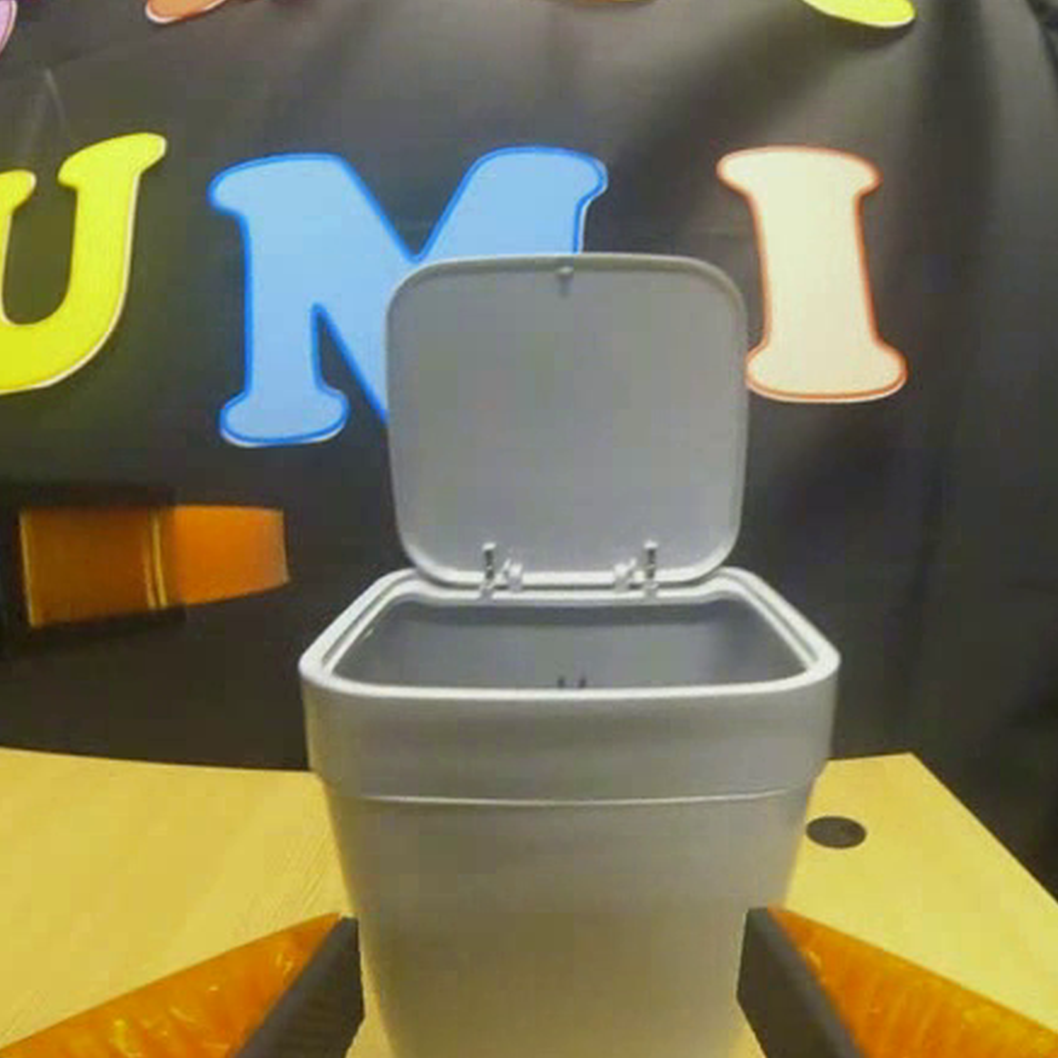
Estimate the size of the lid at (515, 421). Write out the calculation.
True size ~ 18.9 cm
Opposite edges: (390, 421), (746, 421)
Size in pixels = 746 - 390 = 356 px
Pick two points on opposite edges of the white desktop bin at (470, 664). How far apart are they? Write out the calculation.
True size ~ 17.7 cm
Opposite edges: (303, 682), (834, 682)
Size in pixels = 834 - 303 = 531 px
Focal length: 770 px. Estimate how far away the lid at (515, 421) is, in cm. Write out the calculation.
Distance = focal length * true size / size in pixels = 770 * 18.9 / 356 = 40.9 cm
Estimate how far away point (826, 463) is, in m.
0.657
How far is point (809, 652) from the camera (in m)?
0.282
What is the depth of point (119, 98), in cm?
52.2
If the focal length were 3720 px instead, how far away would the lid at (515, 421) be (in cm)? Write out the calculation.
Distance = focal length * true size / size in pixels = 3720 * 18.9 / 356 = 197.5 cm
